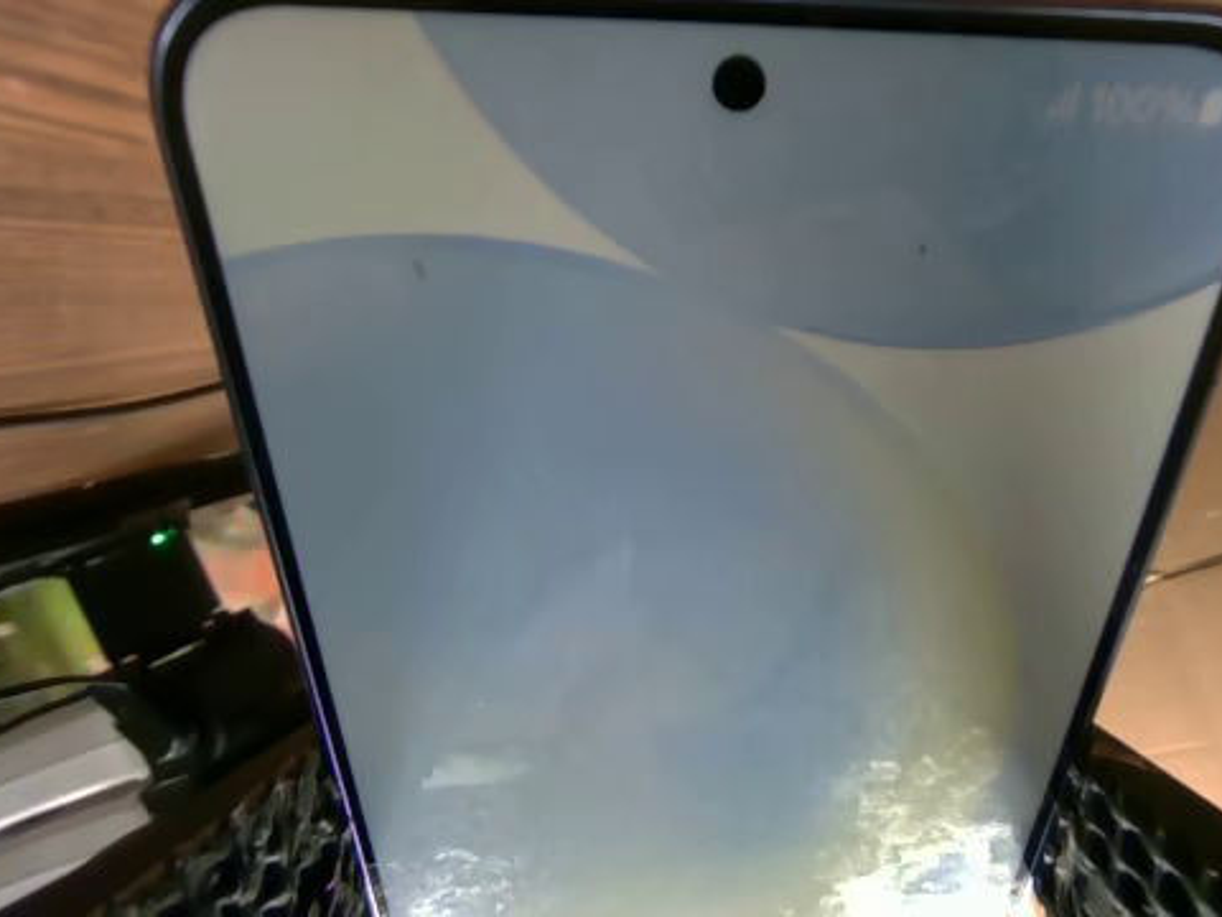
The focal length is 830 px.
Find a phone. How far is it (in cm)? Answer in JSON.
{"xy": [721, 294], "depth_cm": 6.0}
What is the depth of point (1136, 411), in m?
0.065
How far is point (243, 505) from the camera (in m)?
0.506
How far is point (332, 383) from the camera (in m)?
0.063
